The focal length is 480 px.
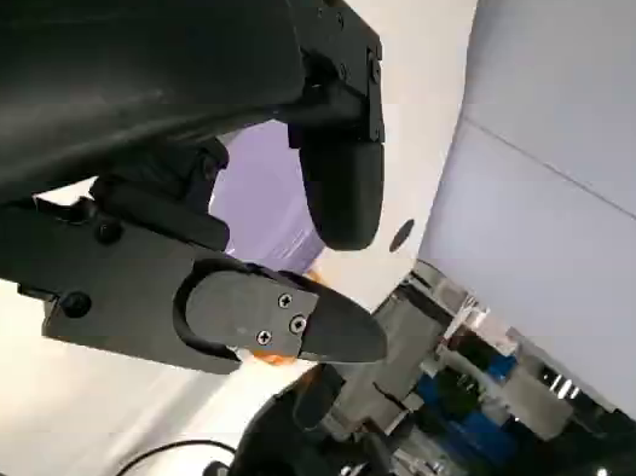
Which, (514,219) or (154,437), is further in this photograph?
(514,219)

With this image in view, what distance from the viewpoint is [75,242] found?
7.9 centimetres

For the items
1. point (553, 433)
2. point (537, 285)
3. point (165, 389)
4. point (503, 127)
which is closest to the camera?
point (165, 389)

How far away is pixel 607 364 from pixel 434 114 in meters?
0.438

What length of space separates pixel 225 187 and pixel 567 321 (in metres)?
0.583

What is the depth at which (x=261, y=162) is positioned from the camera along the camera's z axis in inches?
12.60

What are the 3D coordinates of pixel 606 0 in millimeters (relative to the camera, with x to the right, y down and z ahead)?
(244, -202, 397)

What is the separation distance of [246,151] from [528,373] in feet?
12.598

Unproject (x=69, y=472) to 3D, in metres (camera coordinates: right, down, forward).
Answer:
(-0.189, 0.180, 0.362)

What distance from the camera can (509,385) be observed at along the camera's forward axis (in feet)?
11.834

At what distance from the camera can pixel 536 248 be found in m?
0.641

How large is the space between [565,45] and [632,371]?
45.8cm

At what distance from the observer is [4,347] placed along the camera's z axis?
24.3 centimetres

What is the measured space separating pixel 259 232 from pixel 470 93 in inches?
13.41

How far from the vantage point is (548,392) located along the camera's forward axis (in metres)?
3.561

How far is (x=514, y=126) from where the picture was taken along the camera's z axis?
545 mm

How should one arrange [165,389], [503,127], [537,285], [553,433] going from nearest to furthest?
[165,389] < [503,127] < [537,285] < [553,433]

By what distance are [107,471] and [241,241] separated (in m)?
0.242

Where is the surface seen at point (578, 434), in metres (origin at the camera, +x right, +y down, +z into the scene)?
(1.880, 1.426, 3.491)

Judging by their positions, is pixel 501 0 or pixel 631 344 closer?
pixel 501 0

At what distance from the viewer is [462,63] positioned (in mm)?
535

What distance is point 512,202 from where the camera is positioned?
2.042ft

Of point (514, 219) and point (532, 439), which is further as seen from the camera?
point (532, 439)
